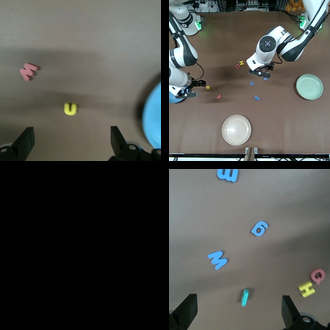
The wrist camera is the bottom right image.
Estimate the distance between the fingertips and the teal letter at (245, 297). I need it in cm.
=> 16.3cm.
